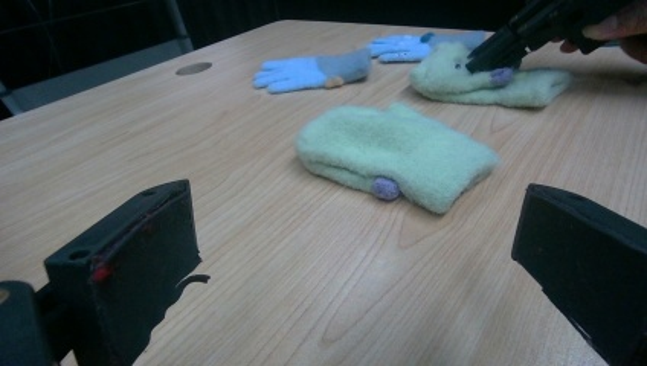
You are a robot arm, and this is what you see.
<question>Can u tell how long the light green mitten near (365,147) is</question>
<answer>10.9 centimetres</answer>
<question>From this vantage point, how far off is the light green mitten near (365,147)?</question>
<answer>20.3 centimetres</answer>
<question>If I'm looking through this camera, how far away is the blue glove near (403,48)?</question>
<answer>38.1 centimetres</answer>
